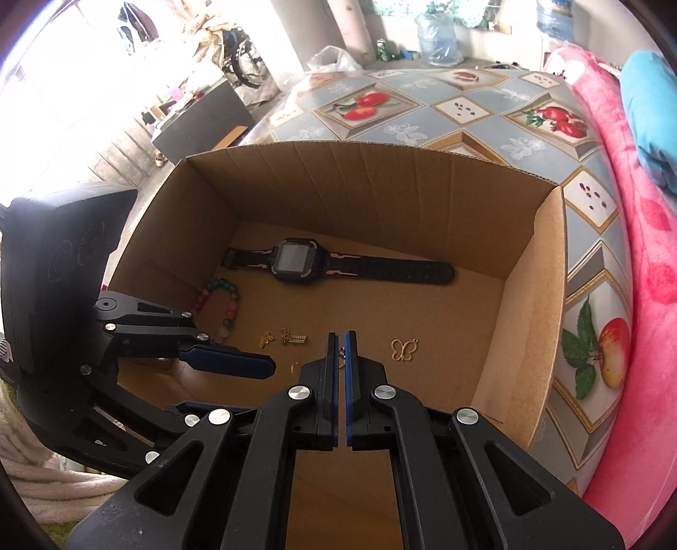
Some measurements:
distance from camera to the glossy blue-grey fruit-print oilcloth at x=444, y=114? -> Estimated at 10.9 inches.
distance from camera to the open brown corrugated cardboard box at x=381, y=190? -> Estimated at 6.1 inches.
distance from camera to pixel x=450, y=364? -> Estimated at 6.7 inches.
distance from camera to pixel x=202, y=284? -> Estimated at 10.3 inches.
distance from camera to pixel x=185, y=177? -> Estimated at 8.2 inches.
